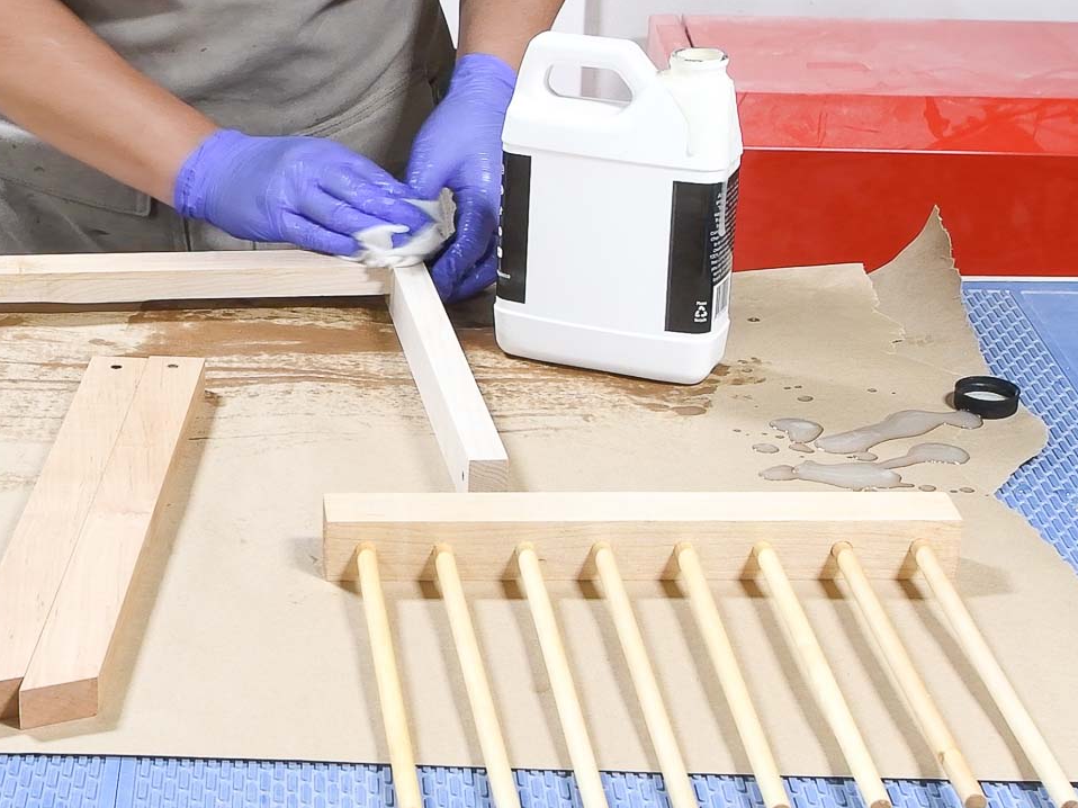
Question: Let me check the distance from the white plastic jug at (620,212) to the wooden dowel rod at (647,691). (in meters) Roughly is fine. Number only.
Answer: 0.4

Question: is the light wood slat at (39,547) closer than 1 metre to the camera
True or false?
Answer: False

Question: Which sits further from the lens, the white plastic jug at (620,212) or point (362,74)?
Answer: point (362,74)

Question: Tell me the distance between point (81,565) and the purple nitrile glove at (290,192). (in meters) Roughly is fine. Number only.
Answer: 0.5

